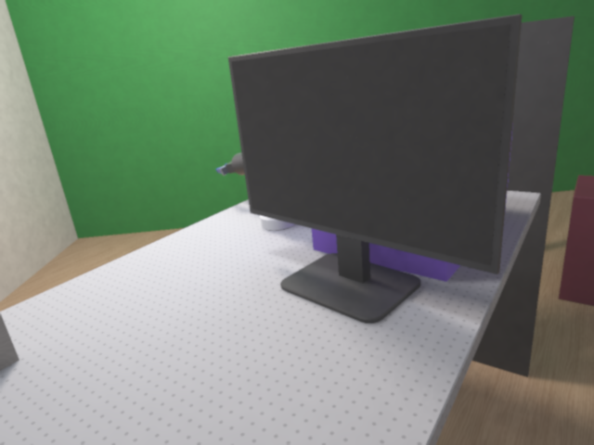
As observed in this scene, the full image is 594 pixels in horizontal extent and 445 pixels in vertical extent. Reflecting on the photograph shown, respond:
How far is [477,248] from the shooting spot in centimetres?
56.4

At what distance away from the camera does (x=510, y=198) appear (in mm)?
1115

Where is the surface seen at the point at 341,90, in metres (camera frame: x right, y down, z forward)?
(0.068, -0.203, 0.633)

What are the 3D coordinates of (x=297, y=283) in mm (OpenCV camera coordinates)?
(1, 113, 770)

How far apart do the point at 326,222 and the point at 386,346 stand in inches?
9.71

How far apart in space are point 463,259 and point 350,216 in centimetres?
19.7

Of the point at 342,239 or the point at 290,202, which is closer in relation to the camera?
the point at 342,239

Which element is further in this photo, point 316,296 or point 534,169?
point 534,169

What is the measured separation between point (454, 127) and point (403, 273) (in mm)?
319

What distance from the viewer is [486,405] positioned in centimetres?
148.3

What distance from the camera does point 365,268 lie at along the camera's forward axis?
0.743m

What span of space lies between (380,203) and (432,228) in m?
0.092

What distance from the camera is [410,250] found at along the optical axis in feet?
2.102

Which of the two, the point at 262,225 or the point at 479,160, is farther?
the point at 262,225

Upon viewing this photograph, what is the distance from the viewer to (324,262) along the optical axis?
2.752 ft

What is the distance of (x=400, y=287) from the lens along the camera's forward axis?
0.720 metres

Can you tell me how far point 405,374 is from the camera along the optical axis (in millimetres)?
537
